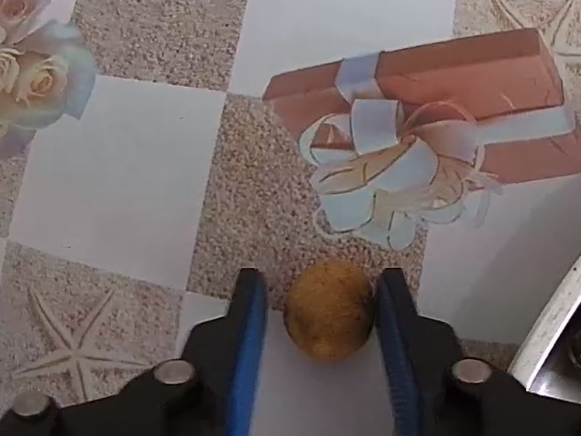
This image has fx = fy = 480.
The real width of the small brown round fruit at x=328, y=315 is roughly 2.2 cm.
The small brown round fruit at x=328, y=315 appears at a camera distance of 11.2 cm.
